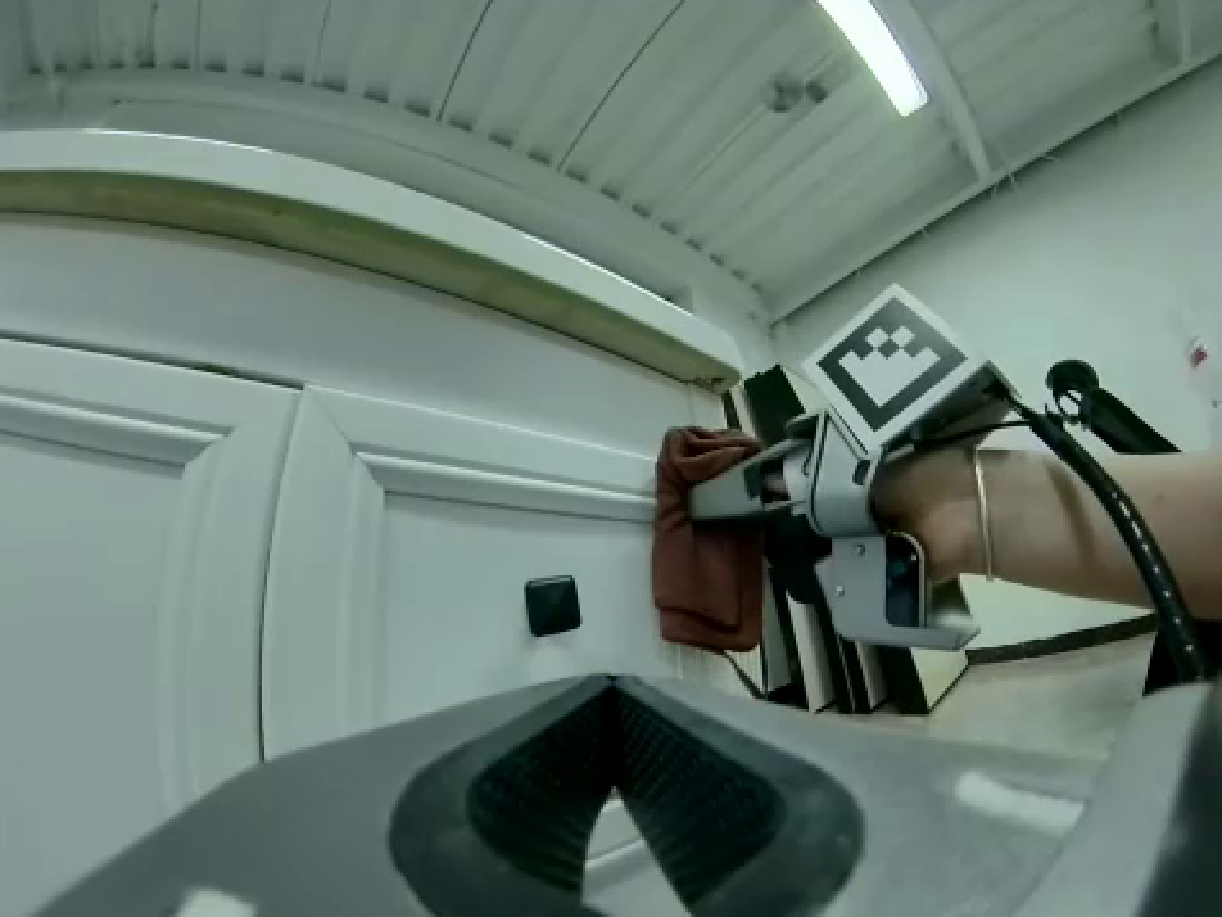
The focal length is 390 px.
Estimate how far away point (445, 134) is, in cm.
150.1
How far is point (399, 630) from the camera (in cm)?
17.1
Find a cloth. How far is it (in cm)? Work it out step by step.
Location: (707, 568)
Edge pixels: (708, 430), (708, 651)
Apparent size = 651 - 430 = 221 px
Real size ≈ 15.1 cm
Distance from the camera = focal length × real size / apparent size = 390 × 15.1 / 221 = 26.6 cm
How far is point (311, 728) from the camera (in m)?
0.131
